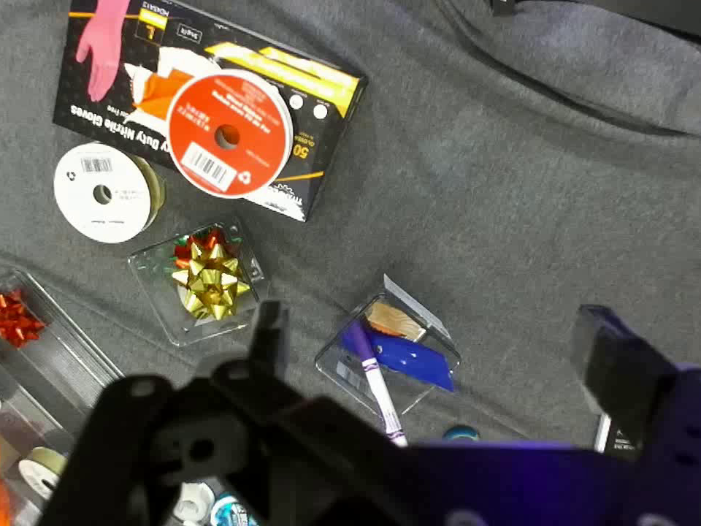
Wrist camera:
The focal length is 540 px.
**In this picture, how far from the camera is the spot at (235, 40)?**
44.2 centimeters

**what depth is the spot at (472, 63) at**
47.0 centimeters

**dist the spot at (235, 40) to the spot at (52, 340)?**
41.0 centimeters

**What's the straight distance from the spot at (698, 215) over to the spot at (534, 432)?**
28.3 centimeters

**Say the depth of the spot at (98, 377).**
63.1 centimeters

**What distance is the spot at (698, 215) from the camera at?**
50.2 centimeters

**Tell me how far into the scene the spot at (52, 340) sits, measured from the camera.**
61.5 centimeters

